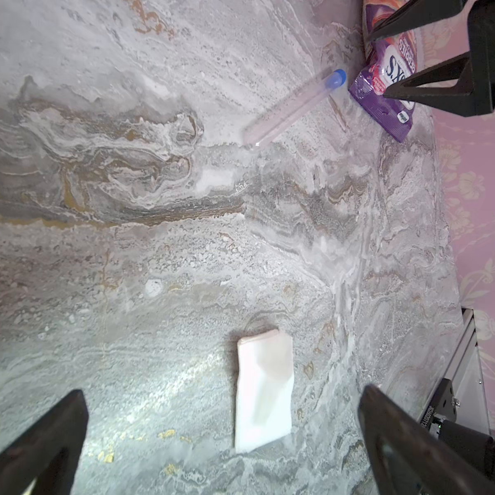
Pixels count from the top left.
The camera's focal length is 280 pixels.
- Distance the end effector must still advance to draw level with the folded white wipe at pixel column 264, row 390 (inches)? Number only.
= 3.0
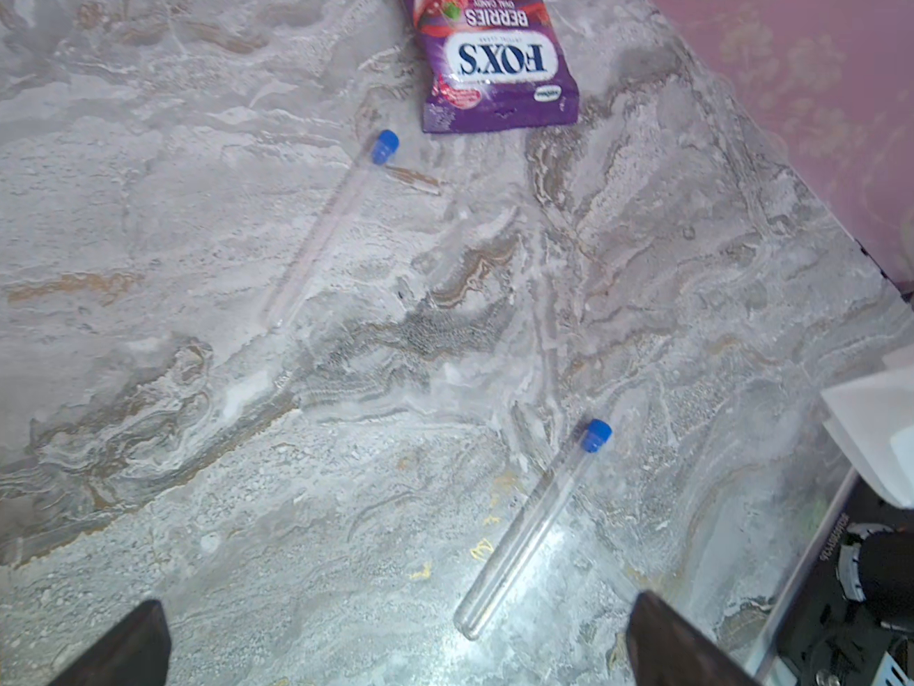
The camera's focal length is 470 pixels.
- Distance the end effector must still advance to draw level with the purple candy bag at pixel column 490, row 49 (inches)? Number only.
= 13.6
